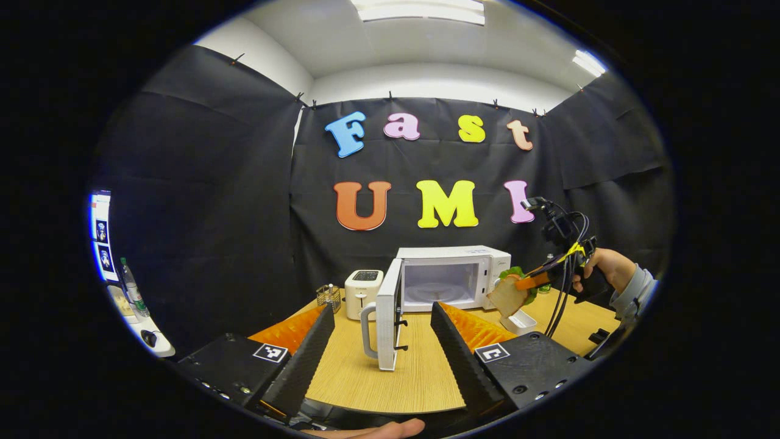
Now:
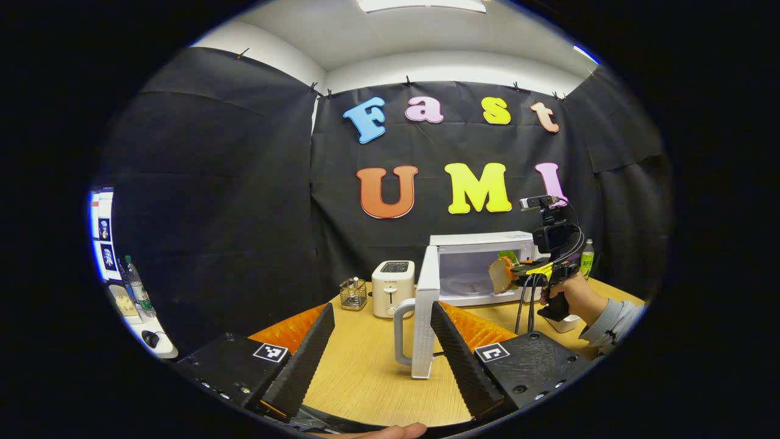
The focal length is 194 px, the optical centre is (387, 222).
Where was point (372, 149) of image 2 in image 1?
[349, 163]
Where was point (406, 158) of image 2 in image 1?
[380, 174]
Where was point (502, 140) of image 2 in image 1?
[474, 158]
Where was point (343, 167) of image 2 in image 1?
[321, 180]
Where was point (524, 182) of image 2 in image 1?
[492, 199]
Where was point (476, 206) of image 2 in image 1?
[444, 221]
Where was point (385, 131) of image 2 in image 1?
[363, 146]
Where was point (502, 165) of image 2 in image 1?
[471, 183]
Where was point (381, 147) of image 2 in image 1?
[358, 162]
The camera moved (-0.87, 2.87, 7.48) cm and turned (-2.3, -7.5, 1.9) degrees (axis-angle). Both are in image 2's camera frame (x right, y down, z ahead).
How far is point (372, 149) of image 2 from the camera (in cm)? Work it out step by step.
In image 1: (349, 163)
Lens distortion: too large to triangulate
Depth ≈ 97.1 cm
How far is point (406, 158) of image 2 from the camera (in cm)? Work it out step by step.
In image 1: (380, 174)
Lens distortion: too large to triangulate
Depth ≈ 95.6 cm
